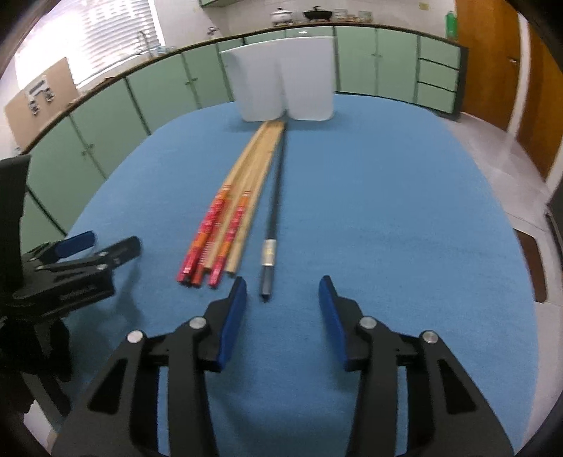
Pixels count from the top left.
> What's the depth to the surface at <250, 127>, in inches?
11.5 inches
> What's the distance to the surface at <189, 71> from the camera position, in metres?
1.224 metres
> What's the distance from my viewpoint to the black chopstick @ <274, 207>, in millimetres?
178 millimetres
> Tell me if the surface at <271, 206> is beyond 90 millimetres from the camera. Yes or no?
yes
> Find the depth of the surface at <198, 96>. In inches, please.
55.8 inches
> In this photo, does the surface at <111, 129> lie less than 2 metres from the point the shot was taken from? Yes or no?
yes
